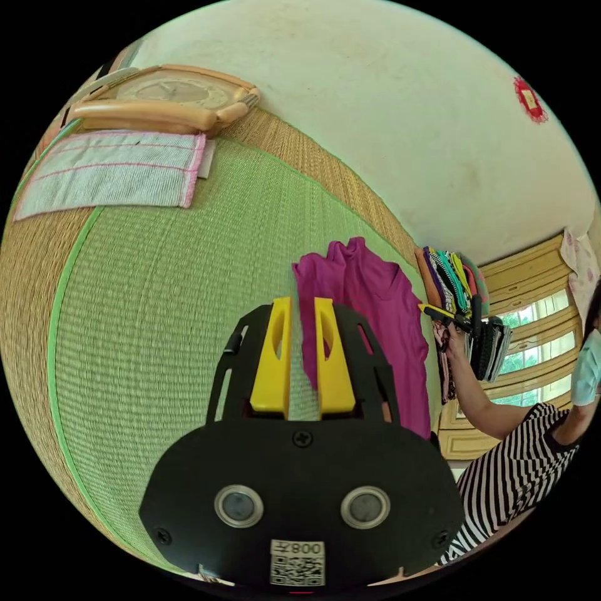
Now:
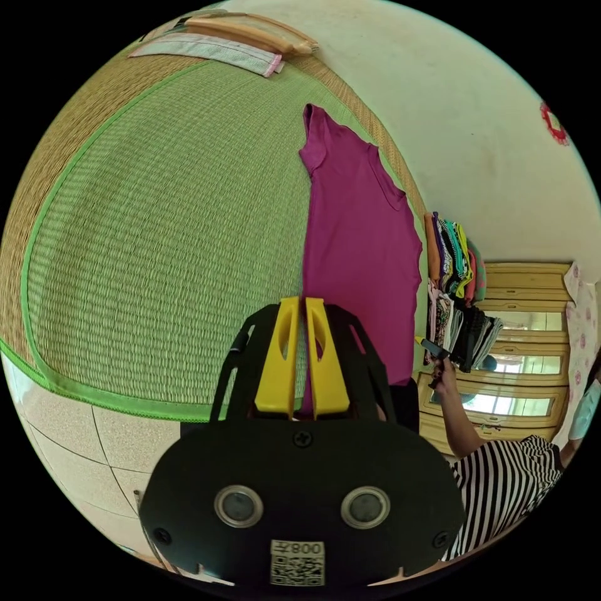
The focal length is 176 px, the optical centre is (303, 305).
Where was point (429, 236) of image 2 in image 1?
[424, 275]
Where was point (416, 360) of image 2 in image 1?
[433, 417]
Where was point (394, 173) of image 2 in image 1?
[381, 237]
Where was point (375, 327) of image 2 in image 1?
hidden
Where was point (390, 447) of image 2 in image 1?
on the gripper
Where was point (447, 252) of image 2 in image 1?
[446, 289]
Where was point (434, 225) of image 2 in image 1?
[427, 262]
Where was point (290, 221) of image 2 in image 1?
hidden
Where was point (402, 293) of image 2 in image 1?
[411, 382]
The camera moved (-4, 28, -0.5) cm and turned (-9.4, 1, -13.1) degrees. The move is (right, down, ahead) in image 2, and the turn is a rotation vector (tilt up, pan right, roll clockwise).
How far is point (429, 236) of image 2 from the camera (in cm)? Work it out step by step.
Match in image 1: (424, 275)
Lens distortion: too large to triangulate
Depth by eye ≈ 88.2 cm
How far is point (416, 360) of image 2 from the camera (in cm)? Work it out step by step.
Match in image 1: (433, 417)
Lens distortion: too large to triangulate
Depth by eye ≈ 72.5 cm
